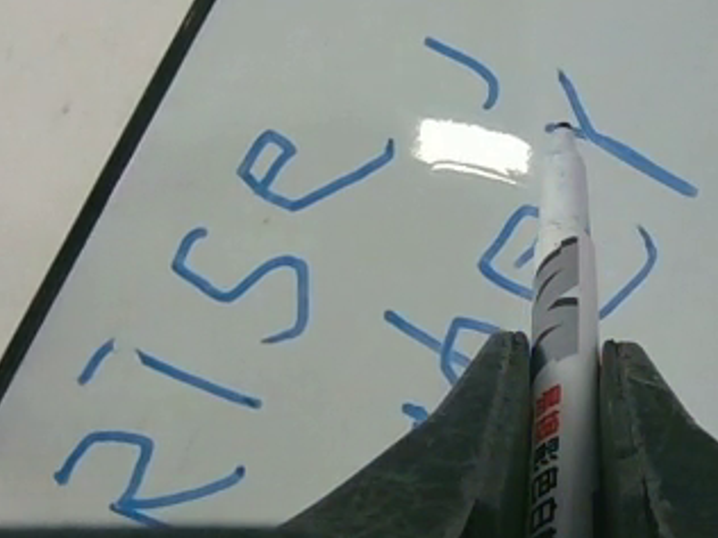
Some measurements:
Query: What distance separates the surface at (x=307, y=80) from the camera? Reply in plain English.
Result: Maybe 13.0in.
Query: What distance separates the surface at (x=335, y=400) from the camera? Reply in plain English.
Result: Maybe 12.6in.
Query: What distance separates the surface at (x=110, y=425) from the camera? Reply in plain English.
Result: Maybe 12.8in.
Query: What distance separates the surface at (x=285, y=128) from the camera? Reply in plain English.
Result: Maybe 13.0in.
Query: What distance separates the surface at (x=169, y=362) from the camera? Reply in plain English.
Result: Maybe 12.8in.
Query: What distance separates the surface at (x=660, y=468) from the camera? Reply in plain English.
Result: Maybe 3.4in.
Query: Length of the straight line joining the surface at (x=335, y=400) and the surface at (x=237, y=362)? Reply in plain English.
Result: Just about 1.3in.
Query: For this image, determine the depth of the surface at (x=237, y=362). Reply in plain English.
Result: It's 12.8in away.
